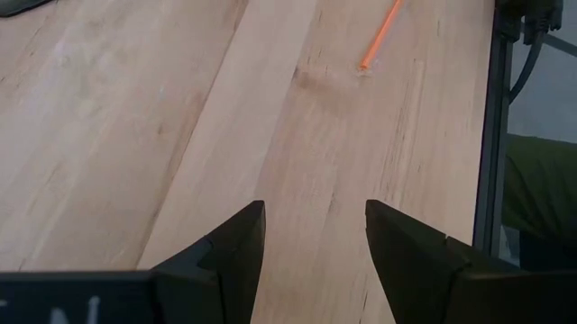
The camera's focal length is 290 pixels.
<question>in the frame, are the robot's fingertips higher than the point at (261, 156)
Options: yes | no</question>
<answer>no</answer>
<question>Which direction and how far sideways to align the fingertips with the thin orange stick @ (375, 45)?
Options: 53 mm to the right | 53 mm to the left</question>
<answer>53 mm to the right</answer>
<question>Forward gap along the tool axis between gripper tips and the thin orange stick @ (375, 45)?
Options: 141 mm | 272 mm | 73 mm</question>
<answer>141 mm</answer>
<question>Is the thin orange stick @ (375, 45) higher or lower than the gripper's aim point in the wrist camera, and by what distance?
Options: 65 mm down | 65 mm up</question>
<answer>65 mm up</answer>
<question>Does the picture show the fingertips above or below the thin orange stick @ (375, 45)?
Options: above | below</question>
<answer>below</answer>
